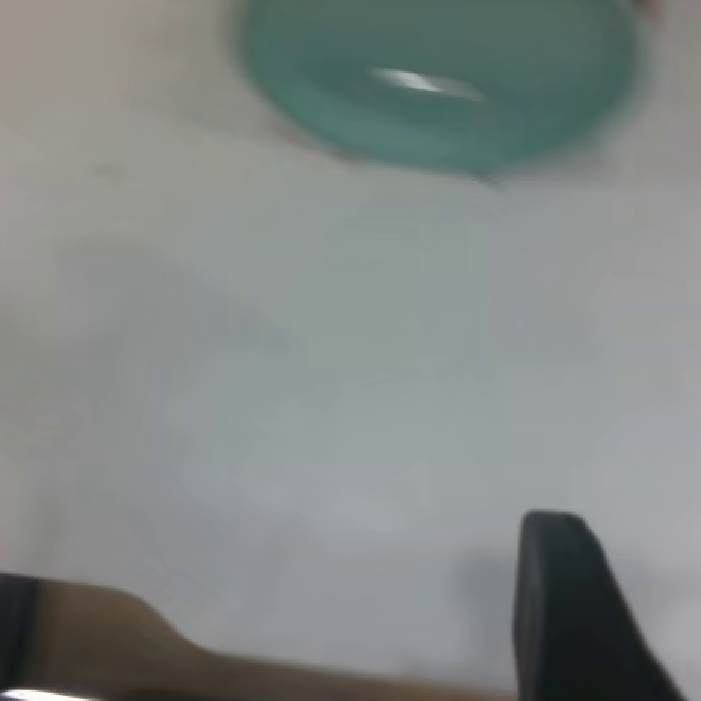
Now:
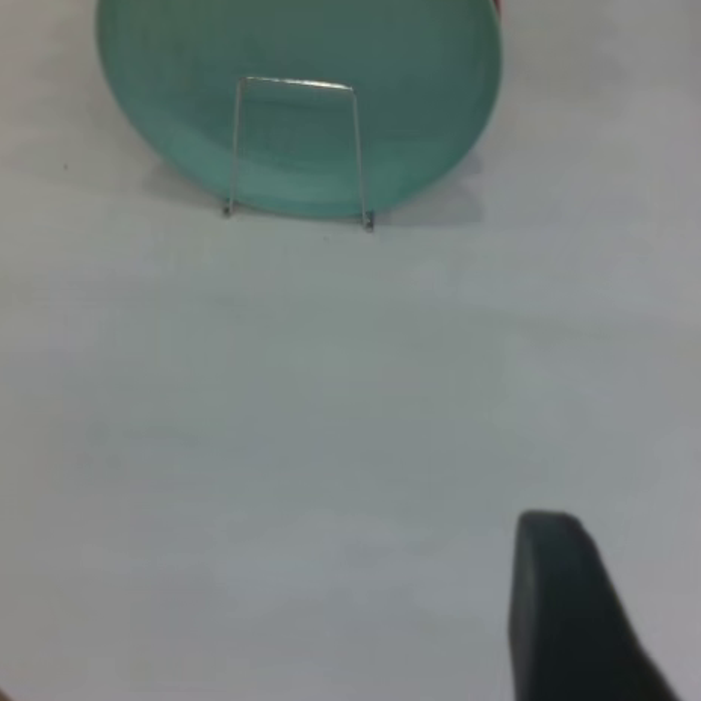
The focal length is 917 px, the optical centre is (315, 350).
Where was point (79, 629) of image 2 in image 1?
[207, 566]
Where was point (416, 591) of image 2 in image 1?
[492, 544]
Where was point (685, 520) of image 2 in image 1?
out of view
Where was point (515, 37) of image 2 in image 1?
out of view
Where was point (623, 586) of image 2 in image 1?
[681, 546]
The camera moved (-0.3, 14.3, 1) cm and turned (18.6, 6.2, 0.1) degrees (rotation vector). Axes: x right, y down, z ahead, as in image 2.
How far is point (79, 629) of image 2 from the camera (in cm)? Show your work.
Same point in image 1: (207, 566)
Lens distortion: small
Corrected for the turn = (207, 566) rotated by (-18.6, -6.2, -0.1) degrees = (81, 929)
Disparity in y = 929 - 629 = 300 px
Pixels from centre = 929 - 350 = 579 px
Depth = (focal length * move down - pixels from centre * move ahead) / disparity = (917 * 14.3 - 579 * 1) / 300 = (13113.1 - 579) / 300 = 12534.1 / 300 = 41.8 cm
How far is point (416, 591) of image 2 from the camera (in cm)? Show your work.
Same point in image 1: (492, 544)
Lens distortion: small
Corrected for the turn = (492, 544) rotated by (-18.6, -6.2, -0.1) degrees = (407, 885)
Disparity in y = 885 - 591 = 294 px
Pixels from centre = 885 - 350 = 535 px
Depth = (focal length * move down - pixels from centre * move ahead) / disparity = (917 * 14.3 - 535 * 1) / 294 = (13113.1 - 535) / 294 = 12578.1 / 294 = 42.8 cm
